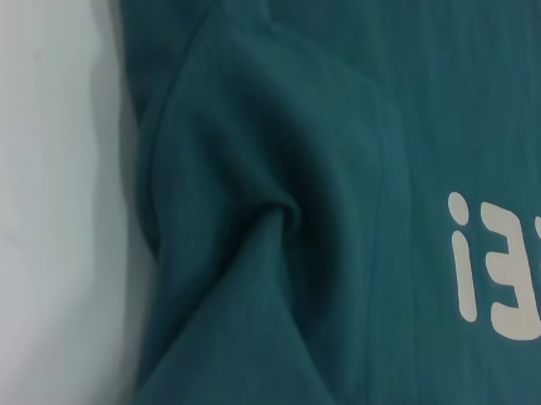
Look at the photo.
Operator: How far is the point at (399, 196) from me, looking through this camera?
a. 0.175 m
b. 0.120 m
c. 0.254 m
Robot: c.
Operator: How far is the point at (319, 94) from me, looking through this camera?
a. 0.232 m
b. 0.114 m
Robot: a.
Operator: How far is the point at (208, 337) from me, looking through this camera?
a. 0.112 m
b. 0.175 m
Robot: b.
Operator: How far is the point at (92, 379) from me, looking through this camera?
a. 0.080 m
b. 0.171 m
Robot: b.
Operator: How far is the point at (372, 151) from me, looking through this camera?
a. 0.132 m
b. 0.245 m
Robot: b.
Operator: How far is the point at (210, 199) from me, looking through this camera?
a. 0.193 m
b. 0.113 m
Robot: a.
